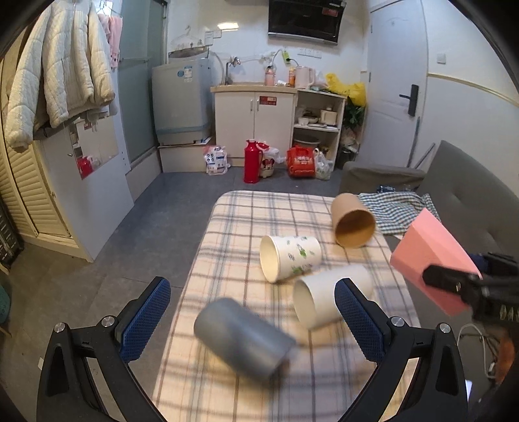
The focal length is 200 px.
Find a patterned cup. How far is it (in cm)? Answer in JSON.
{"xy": [292, 255], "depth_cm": 27.8}
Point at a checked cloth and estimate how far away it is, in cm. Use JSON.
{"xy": [323, 374], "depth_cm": 18.7}
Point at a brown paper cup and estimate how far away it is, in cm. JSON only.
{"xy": [354, 223], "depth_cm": 40.8}
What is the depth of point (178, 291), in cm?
83.2
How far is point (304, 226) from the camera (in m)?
0.418
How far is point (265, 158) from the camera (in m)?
1.598
